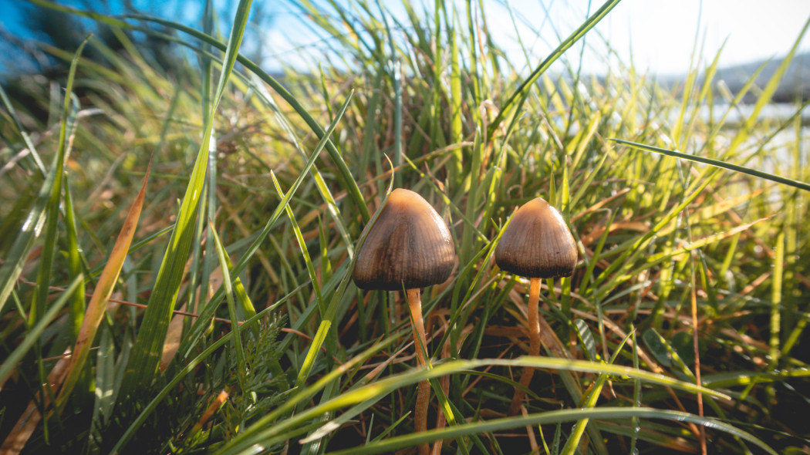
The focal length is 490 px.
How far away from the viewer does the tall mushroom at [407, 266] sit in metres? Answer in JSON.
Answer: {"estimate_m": 0.080}
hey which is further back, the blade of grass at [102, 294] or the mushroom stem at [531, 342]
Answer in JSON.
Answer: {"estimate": "mushroom stem"}
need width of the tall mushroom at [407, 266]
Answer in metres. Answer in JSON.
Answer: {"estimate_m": 0.017}
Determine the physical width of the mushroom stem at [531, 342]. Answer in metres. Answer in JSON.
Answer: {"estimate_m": 0.002}
